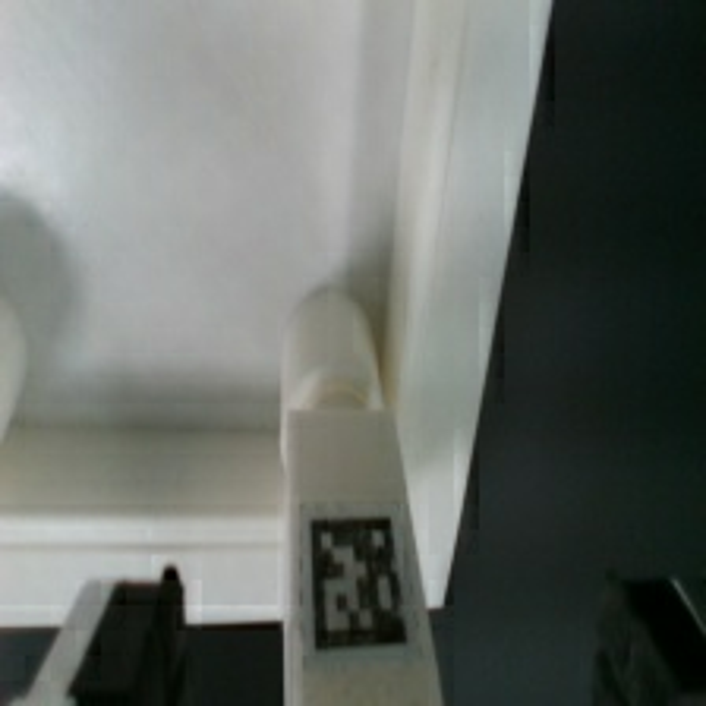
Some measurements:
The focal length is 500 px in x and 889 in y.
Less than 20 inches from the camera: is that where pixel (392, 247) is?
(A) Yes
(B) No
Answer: A
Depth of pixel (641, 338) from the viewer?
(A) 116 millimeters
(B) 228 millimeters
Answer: B
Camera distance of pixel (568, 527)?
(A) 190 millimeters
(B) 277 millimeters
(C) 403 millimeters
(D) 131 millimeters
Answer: B
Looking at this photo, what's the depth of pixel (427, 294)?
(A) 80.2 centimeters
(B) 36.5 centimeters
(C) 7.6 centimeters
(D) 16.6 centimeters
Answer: D
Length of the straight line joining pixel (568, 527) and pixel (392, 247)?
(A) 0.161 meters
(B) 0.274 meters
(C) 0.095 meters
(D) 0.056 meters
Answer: A
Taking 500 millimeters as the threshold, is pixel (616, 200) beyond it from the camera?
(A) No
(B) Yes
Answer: A
